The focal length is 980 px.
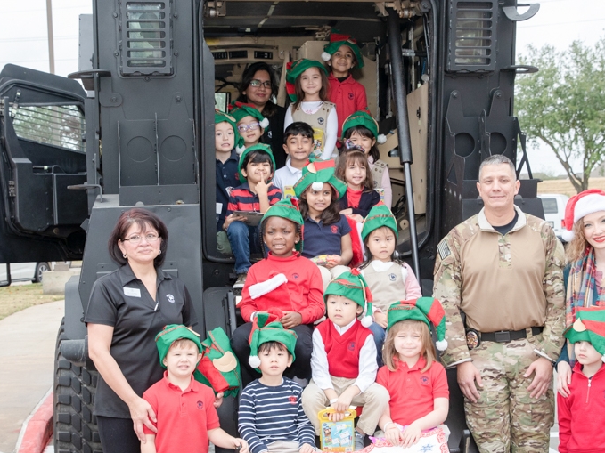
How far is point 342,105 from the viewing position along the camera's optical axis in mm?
7004

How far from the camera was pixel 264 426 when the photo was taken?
4.29 m

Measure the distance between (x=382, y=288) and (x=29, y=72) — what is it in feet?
10.6

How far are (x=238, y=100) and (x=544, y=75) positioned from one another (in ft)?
106

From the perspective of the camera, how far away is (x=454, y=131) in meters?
5.74

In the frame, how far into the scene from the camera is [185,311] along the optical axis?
4.32 meters

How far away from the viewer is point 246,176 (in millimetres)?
5978

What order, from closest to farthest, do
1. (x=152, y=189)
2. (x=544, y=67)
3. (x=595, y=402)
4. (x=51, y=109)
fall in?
(x=595, y=402), (x=152, y=189), (x=51, y=109), (x=544, y=67)

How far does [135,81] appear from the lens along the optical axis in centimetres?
541

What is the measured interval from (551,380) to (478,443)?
44 cm

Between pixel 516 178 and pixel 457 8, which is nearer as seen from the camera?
pixel 516 178

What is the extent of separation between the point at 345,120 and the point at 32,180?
7.09ft

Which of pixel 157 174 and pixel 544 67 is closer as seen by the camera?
pixel 157 174

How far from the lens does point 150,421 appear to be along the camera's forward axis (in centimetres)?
403

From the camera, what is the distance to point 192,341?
160 inches

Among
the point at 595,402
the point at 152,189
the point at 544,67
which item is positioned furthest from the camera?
the point at 544,67

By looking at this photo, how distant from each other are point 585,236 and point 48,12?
21491 millimetres

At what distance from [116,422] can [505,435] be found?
1737 mm

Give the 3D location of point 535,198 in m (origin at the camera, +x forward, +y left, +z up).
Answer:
(5.47, -1.30, 0.16)

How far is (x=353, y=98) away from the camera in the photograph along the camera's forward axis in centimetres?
703

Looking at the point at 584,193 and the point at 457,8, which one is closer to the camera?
the point at 584,193

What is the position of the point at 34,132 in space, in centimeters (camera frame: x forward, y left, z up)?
(675, 184, 65)

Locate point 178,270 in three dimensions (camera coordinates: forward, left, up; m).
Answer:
(4.66, 0.59, -0.21)
